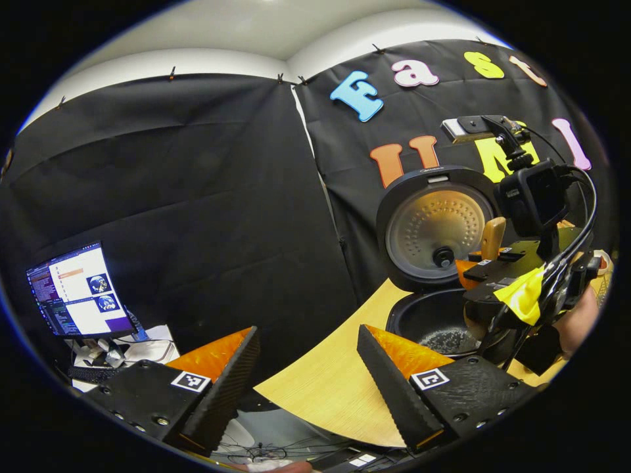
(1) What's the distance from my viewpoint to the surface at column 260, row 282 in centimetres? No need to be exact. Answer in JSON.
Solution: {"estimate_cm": 86}
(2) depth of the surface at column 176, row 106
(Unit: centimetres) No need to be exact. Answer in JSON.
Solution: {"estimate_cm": 57}
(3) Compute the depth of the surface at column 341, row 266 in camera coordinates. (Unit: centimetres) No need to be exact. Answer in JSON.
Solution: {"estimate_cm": 114}
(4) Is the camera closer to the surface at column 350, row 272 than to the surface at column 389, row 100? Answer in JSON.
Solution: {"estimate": false}
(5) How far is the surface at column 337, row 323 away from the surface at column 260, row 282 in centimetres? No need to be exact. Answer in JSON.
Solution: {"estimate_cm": 57}
